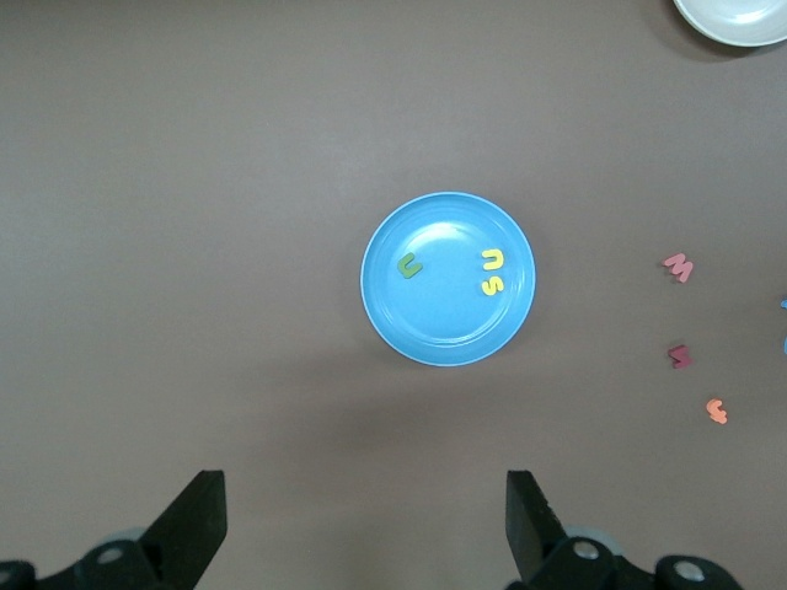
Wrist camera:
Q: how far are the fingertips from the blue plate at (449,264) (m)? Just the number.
0.410
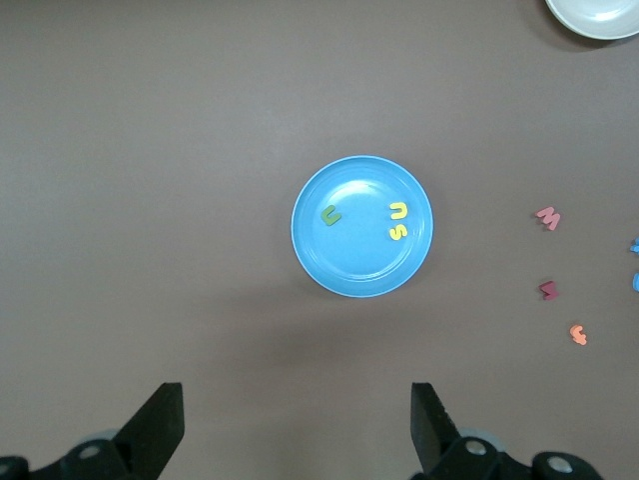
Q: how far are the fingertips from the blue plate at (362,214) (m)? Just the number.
0.409
